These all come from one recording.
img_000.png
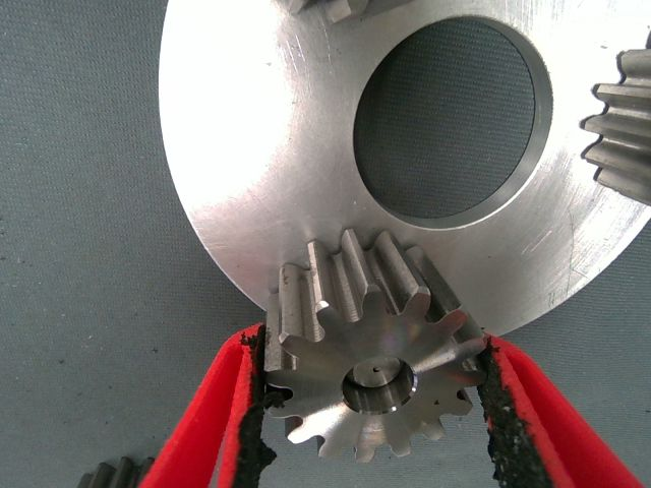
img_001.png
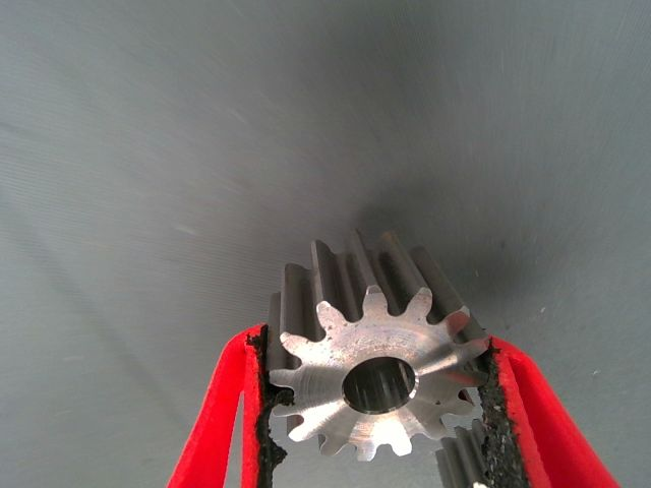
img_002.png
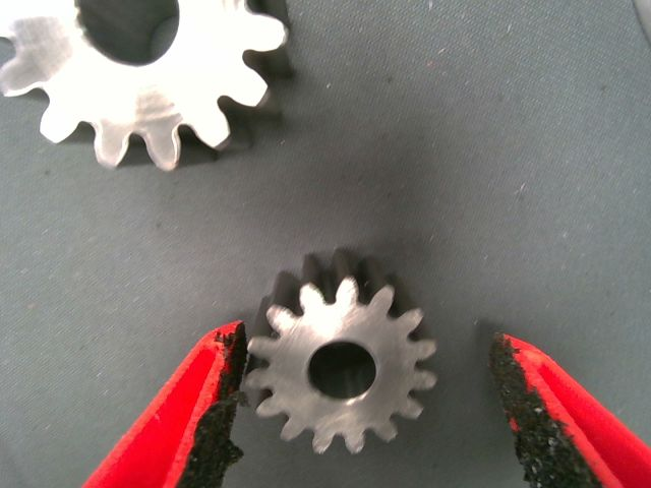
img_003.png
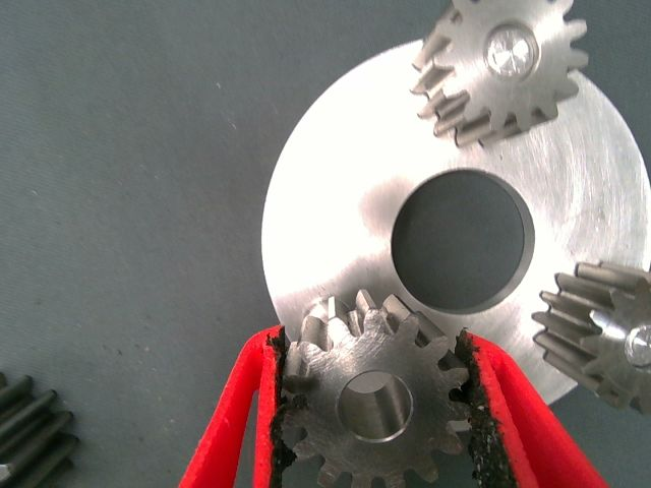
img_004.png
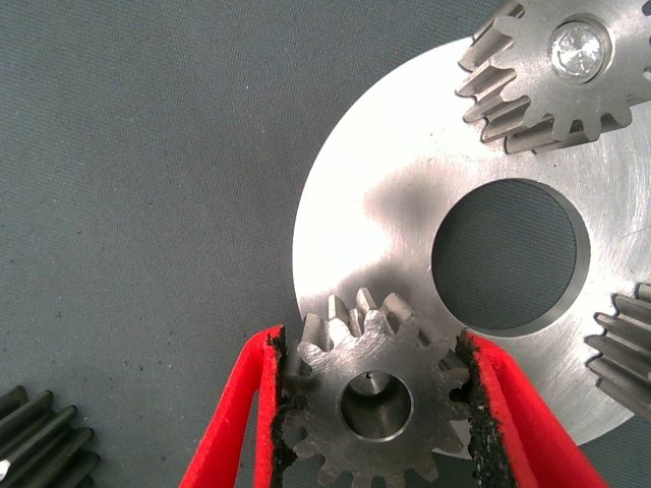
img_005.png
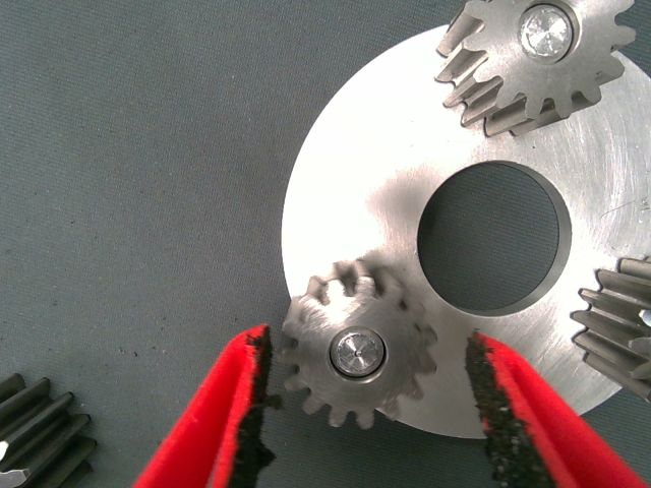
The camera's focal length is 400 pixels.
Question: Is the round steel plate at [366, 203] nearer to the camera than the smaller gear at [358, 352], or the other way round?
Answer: smaller gear

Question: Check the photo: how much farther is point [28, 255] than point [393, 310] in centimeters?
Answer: 3.8

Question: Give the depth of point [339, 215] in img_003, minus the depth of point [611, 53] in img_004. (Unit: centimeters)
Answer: 4.0

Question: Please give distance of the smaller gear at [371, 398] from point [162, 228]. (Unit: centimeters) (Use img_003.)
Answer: 9.1

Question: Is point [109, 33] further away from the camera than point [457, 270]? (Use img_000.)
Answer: nope

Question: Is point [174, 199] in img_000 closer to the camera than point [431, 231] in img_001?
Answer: yep

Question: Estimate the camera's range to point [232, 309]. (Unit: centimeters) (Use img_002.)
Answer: 10.9

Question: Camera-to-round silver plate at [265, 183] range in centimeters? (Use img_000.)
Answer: 9.2

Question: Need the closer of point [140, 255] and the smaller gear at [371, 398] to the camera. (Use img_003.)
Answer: smaller gear at [371, 398]

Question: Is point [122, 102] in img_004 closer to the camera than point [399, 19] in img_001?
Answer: nope

